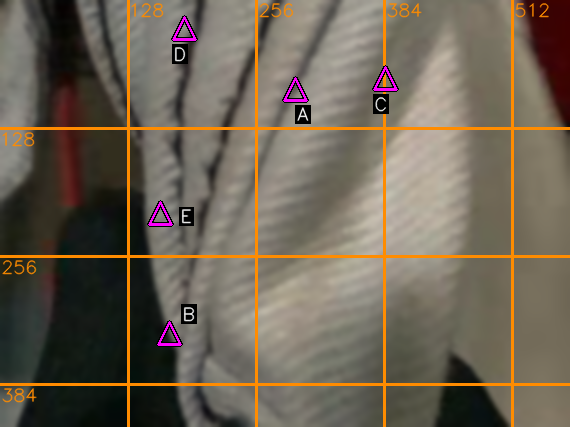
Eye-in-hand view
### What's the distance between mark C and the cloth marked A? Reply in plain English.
Taking depth into account, mark C and the cloth marked A are 0.006 m apart.

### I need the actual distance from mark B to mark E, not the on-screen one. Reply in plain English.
The direct distance between mark B and mark E works out to 0.010 m.

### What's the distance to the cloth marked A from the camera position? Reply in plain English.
The camera is separated from the cloth marked A by 0.058 m.

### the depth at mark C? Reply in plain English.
Along the camera's viewing axis, mark C is 0.058 m out.

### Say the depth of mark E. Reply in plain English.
The estimated depth of mark E from the camera is 0.063 m.

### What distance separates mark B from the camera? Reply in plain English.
Mark B lies at roughly 0.067 m from the camera.

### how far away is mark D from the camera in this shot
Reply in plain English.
Mark D is at a depth of 0.062 m.

